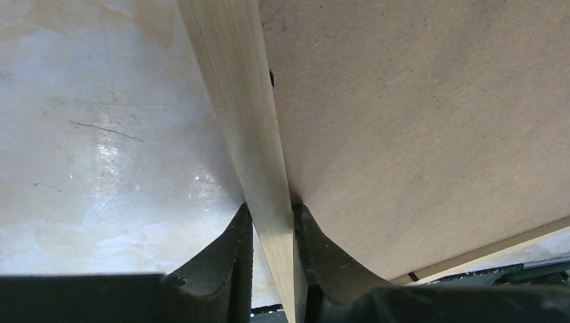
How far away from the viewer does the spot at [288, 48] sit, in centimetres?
9.4cm
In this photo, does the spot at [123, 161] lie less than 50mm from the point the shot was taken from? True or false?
false
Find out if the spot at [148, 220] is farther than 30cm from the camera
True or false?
false
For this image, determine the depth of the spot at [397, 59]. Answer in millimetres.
107mm
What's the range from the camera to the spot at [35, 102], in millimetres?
86mm
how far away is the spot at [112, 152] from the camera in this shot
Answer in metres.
0.106m
